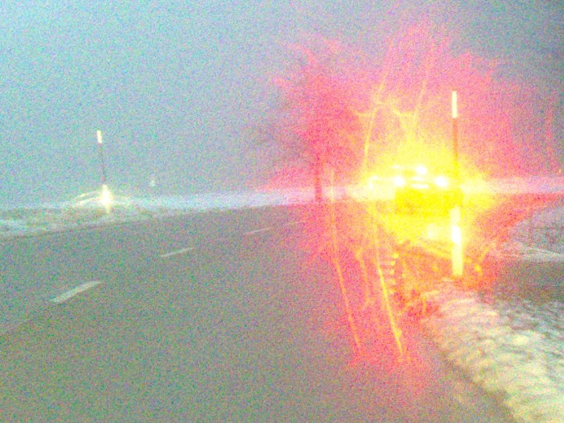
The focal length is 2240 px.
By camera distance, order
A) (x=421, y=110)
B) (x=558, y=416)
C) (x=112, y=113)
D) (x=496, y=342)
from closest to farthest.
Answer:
(x=558, y=416)
(x=496, y=342)
(x=421, y=110)
(x=112, y=113)

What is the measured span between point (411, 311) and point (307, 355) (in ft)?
18.5

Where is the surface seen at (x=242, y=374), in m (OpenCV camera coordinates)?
(-0.29, 1.16, 16.04)

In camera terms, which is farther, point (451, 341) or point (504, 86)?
point (504, 86)

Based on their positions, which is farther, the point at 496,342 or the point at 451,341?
the point at 451,341

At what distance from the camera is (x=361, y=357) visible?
17805mm

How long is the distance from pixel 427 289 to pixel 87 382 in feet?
37.3

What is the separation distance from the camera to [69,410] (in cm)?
1382

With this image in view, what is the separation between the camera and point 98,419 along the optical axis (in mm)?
13324

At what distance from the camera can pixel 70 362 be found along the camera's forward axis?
54.2ft

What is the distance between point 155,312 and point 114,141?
3327 centimetres

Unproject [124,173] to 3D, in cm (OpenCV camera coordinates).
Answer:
(-387, -92, 5496)

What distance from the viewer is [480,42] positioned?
85.5 feet

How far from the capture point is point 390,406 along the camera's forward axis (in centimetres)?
1418

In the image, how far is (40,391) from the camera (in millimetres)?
14580

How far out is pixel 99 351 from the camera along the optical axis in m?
18.0

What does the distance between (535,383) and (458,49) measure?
12.2m

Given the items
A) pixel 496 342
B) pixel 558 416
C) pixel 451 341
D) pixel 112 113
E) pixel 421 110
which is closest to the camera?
pixel 558 416

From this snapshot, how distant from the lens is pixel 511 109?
26013 millimetres

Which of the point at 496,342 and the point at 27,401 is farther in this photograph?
the point at 496,342

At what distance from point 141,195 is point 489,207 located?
29.3 meters

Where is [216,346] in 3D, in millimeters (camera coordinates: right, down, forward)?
(-549, 1127, 18811)

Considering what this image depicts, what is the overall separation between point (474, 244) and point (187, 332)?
6773mm
